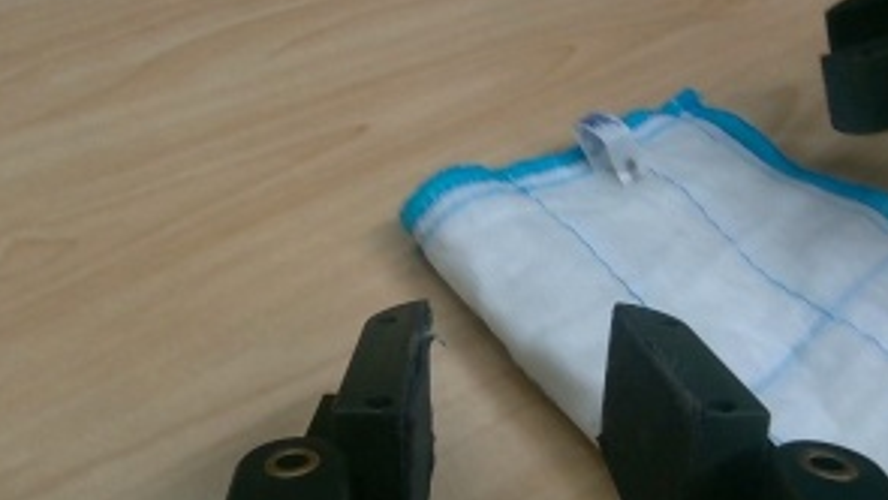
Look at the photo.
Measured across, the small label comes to 1.5 cm.
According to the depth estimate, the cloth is 19.2 cm from the camera.
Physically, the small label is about 2.4 cm in length.
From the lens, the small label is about 19.3 cm away.
